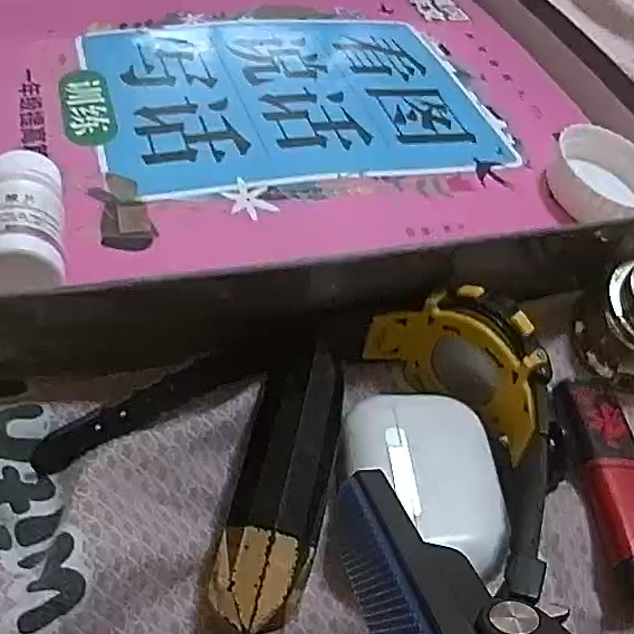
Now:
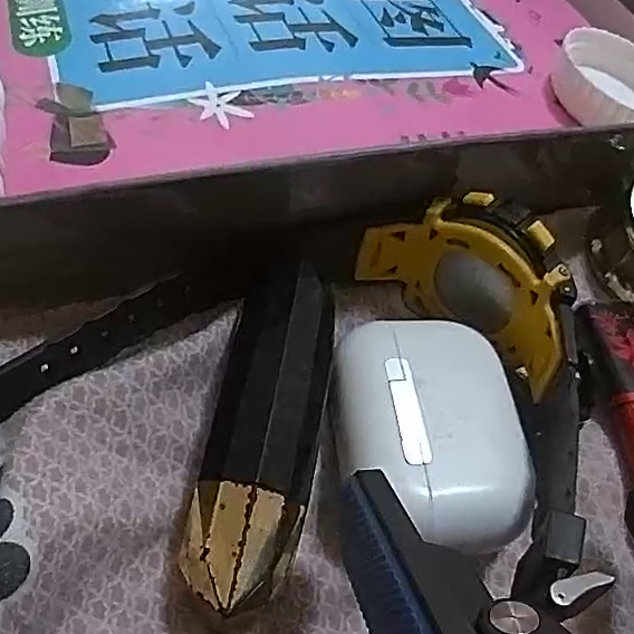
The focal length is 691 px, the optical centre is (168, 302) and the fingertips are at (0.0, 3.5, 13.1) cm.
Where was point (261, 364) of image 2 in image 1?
[281, 428]
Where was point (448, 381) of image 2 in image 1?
[438, 447]
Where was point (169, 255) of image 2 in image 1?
[204, 334]
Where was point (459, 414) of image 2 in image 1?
[446, 475]
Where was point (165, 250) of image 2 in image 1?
[201, 330]
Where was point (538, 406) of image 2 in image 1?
[515, 470]
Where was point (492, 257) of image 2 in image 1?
[480, 341]
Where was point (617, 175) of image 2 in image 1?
[602, 263]
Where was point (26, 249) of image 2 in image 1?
[80, 325]
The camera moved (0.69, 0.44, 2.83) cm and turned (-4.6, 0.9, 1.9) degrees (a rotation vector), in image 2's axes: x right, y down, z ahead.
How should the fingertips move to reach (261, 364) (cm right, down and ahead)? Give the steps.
Same point in image 1: (281, 428)
Lens distortion: too large to triangulate
Estimated depth: about 14.6 cm
Right of the camera = (x - centre x) * depth / focal length = (261 - 168) * 14.6 / 691 = 2.0 cm
Down from the camera = (y - centre y) * depth / focal length = (364 - 302) * 14.6 / 691 = 1.3 cm
Offset = (right, down, depth) - fingertips = (2.0, 1.3, 14.6) - (0.0, 3.5, 13.1) = (2.0, -2.2, 1.5) cm
Is that point where the fingertips would close? no
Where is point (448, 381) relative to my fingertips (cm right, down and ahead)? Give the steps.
Same point in image 1: (438, 447)
Lens distortion: too large to triangulate
Estimated depth: about 14.3 cm
Right of the camera: about 6.2 cm
Down from the camera: about 1.7 cm
Offset = (right, down, depth) - fingertips = (6.2, 1.7, 14.3) - (0.0, 3.5, 13.1) = (6.2, -1.8, 1.2) cm
Is that point where the fingertips would close? no
